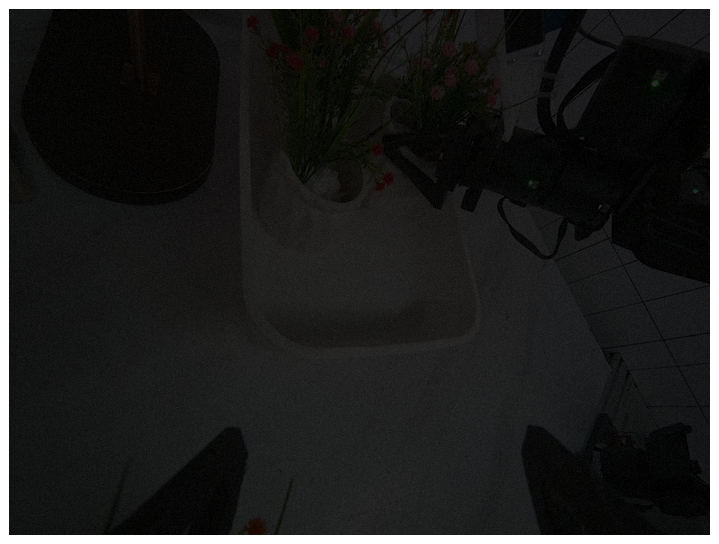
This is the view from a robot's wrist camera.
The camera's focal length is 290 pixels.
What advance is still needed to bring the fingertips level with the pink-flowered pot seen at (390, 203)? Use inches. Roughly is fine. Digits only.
12

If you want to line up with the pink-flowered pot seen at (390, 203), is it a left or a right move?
right

